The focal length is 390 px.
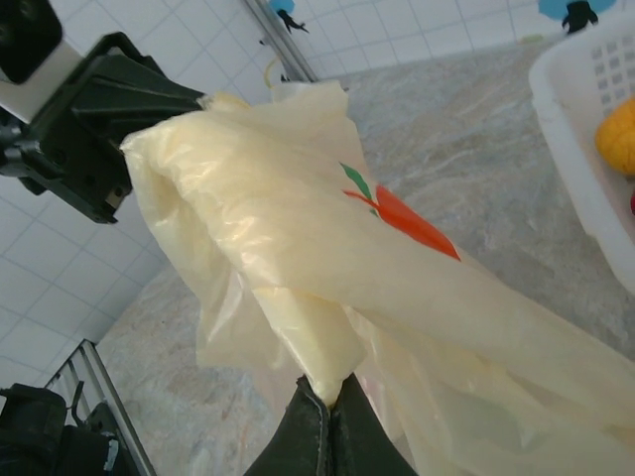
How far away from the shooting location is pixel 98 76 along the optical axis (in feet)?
0.666

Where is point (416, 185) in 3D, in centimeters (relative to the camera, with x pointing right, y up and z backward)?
(11.8, 6.5, -48.3)

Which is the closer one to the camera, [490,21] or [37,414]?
[37,414]

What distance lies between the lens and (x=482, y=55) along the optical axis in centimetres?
57.4

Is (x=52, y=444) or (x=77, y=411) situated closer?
(x=52, y=444)

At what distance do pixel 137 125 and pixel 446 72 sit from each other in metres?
0.532

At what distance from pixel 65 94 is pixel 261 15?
736mm

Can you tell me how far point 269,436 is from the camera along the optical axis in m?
0.380

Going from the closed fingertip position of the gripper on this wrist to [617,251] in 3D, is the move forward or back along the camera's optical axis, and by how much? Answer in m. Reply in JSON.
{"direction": "forward", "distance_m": 0.109}

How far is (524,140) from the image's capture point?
429 millimetres

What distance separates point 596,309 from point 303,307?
29.2 centimetres

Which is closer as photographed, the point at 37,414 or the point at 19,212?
the point at 37,414

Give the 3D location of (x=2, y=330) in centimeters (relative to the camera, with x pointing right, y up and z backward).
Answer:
(-54.0, -15.6, -65.0)

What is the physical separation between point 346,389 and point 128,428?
0.546m

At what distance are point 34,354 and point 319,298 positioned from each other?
0.805m

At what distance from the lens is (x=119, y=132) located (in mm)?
203

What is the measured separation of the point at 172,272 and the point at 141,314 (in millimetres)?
89

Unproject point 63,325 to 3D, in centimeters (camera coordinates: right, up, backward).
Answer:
(-47.5, -16.0, -70.7)

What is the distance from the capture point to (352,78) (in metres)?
0.781

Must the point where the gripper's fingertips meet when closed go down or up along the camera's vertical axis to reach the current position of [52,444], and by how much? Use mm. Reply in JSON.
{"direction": "down", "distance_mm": 184}

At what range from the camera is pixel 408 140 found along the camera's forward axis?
548mm

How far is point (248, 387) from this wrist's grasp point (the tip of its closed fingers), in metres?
0.374

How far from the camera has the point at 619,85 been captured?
32.8 centimetres

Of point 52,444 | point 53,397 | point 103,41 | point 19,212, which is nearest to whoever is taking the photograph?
point 103,41

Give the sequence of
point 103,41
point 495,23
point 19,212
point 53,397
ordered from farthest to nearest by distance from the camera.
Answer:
1. point 19,212
2. point 495,23
3. point 53,397
4. point 103,41

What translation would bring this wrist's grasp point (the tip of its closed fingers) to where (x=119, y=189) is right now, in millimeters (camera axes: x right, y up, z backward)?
(-124, 64, -139)

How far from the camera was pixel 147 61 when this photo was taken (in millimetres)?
243
